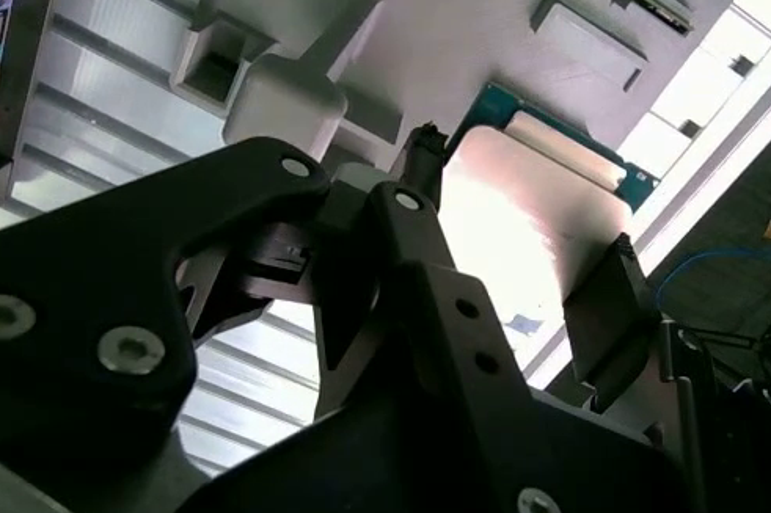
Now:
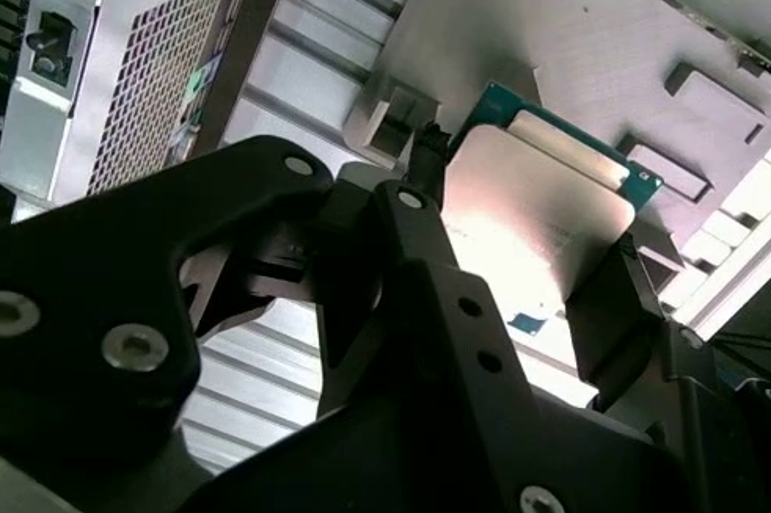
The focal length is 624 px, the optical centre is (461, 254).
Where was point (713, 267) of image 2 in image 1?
hidden
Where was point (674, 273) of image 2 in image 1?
hidden
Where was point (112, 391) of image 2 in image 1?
on the gripper
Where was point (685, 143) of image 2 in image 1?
[559, 92]
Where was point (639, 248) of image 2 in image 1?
hidden
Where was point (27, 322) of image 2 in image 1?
on the gripper
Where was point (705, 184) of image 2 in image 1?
hidden
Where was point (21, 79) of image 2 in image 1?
out of view
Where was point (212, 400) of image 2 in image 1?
hidden
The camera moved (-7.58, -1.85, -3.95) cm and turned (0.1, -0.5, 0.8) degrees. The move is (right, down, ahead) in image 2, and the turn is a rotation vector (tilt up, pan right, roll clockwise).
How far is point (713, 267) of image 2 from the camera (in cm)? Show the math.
In image 1: hidden, so can't triangulate
Depth by eye ≈ 40.7 cm
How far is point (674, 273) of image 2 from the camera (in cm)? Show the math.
In image 1: hidden, so can't triangulate
Depth by eye ≈ 35.4 cm
